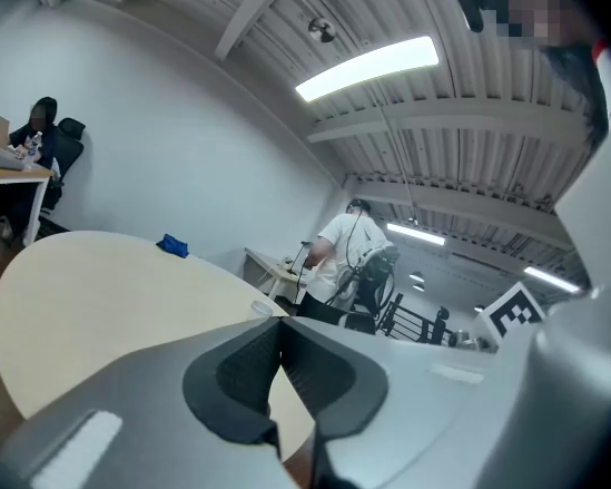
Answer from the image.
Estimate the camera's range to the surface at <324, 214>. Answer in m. approximately 2.857 m
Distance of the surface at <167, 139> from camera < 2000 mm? yes
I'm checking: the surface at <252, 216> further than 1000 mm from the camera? yes
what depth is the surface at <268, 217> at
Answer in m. approximately 2.186 m
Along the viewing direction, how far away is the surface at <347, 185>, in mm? approximately 2794 mm
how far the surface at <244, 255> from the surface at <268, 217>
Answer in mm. approximately 608 mm
